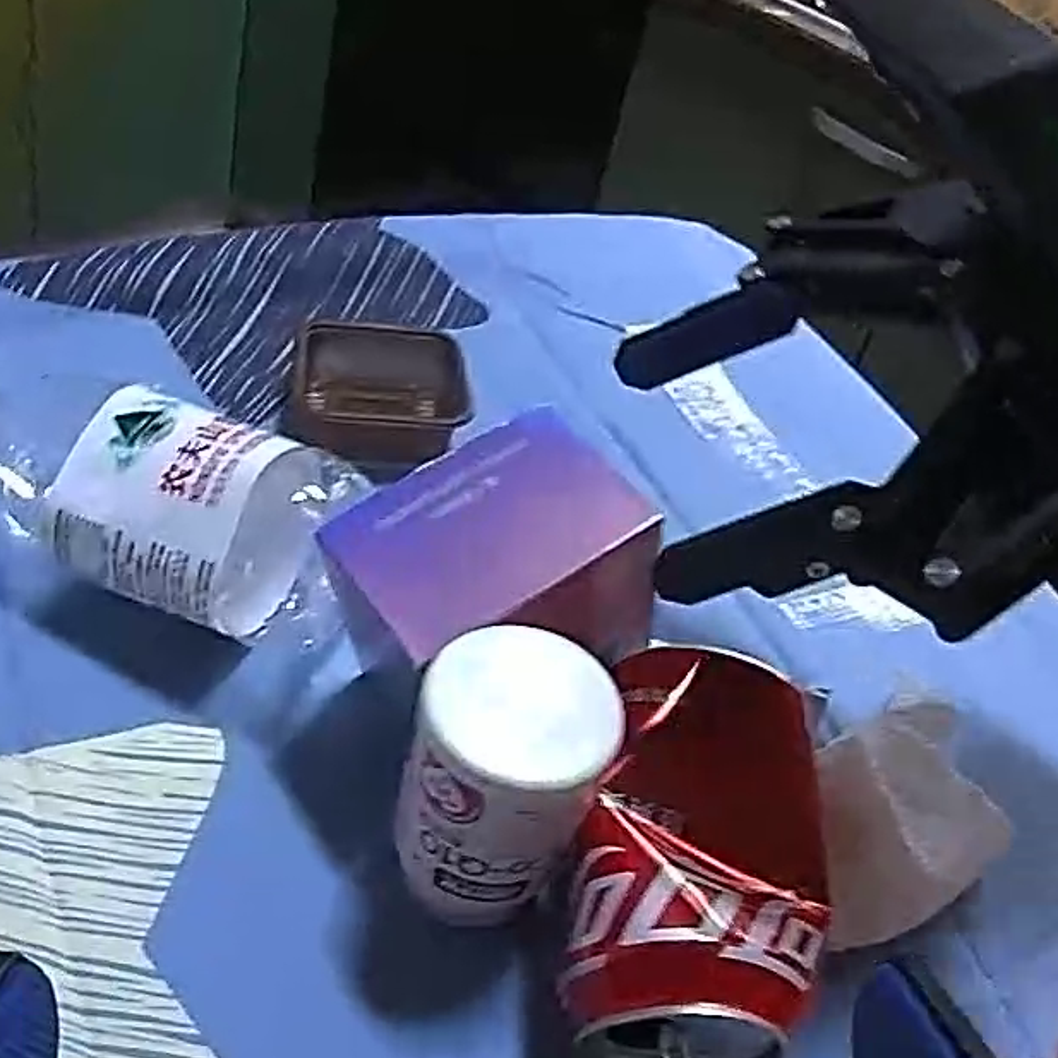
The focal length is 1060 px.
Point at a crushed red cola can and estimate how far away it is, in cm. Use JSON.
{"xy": [695, 883], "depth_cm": 24.8}
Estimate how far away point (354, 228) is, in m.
0.49
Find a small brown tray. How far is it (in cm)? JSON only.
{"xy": [378, 378], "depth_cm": 43.5}
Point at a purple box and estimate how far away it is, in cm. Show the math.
Pixel: (489, 558)
Endpoints: (319, 539), (659, 533)
Apparent size = sqrt((659 - 319)^2 + (539 - 533)^2) = 340 px
Physical size ≈ 9.0 cm
Depth = focal length * physical size / apparent size = 1060 * 9.0 / 340 = 28.1 cm
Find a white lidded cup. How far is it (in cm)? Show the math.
Pixel: (506, 772)
Endpoints: (407, 758), (595, 797)
Apparent size = sqrt((595 - 407)^2 + (797 - 758)^2) = 192 px
Physical size ≈ 4.4 cm
Depth = focal length * physical size / apparent size = 1060 * 4.4 / 192 = 24.3 cm
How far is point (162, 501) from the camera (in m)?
0.30
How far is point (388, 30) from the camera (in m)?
1.33
